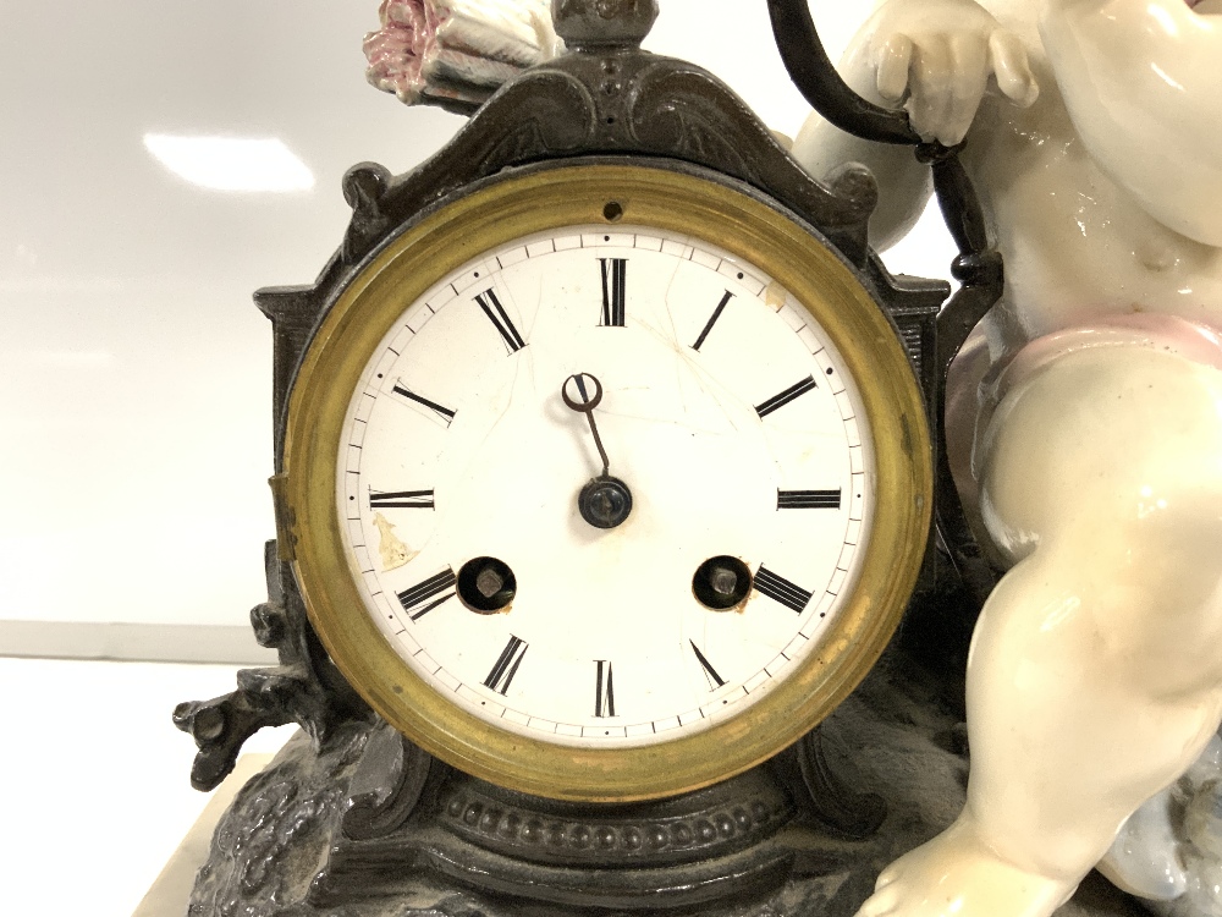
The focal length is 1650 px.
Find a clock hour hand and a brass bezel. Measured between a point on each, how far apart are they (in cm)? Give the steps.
Clock hour hand: pixel (604, 487), depth ≈ 26.2 cm
Brass bezel: pixel (660, 212), depth ≈ 25.6 cm
Offset across the image ≈ 4.4 cm
Depth offset = 26.2 − 25.6 = 0.6 cm
Distance = √(offset across the image² + depth offset²) = √(4.4² + 0.6²) = 4.4 cm
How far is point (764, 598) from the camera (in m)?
0.267
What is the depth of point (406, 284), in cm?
25.8
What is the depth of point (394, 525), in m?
0.266
